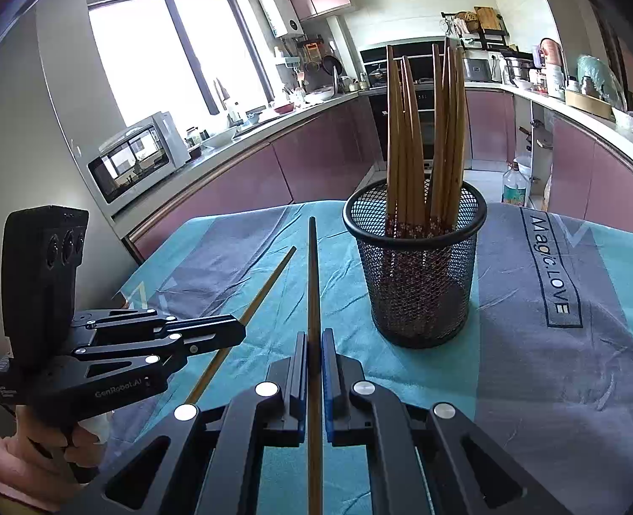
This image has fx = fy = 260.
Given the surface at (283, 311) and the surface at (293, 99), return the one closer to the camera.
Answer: surface at (283, 311)
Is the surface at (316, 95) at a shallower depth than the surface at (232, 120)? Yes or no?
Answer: No.
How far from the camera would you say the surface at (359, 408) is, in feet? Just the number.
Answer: 0.2
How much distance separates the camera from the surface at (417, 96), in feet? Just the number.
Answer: 5.6
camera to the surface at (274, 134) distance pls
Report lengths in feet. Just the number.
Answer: 3.5
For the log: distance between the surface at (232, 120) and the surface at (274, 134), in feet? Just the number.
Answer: 1.8
